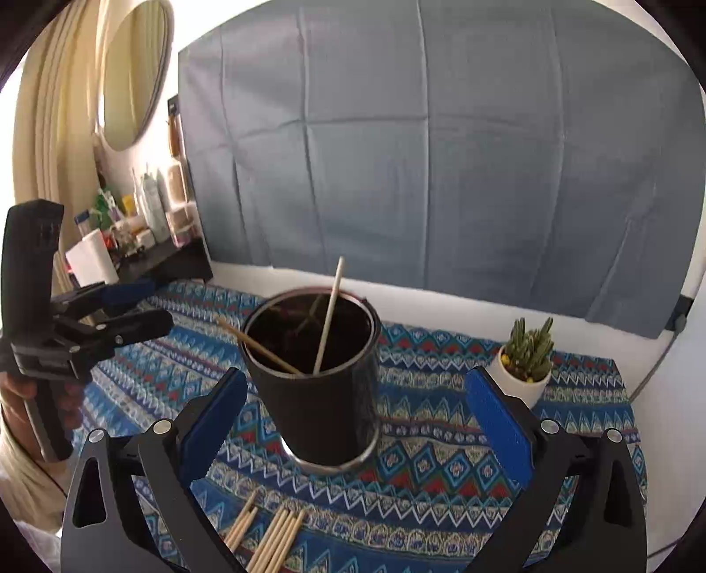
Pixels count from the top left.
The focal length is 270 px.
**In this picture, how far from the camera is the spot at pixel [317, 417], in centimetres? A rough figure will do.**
Approximately 18 cm.

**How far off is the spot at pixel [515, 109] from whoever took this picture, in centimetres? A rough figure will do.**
The depth is 27 cm.

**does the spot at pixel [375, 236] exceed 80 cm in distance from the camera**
nope

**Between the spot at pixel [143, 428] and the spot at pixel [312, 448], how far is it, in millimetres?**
roughly 266 mm

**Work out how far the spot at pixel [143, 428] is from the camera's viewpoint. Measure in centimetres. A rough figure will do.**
26 cm from the camera.

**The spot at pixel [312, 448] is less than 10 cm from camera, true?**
nope

